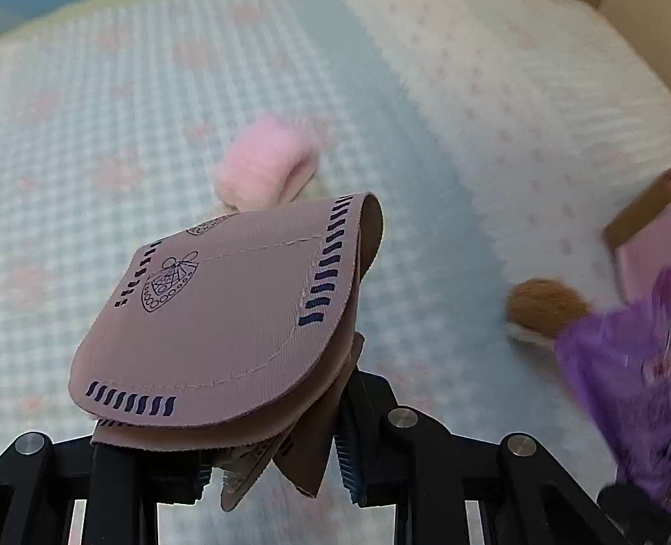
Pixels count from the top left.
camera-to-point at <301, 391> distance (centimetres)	7
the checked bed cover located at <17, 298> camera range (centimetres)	22
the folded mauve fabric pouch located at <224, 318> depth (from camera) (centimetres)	8
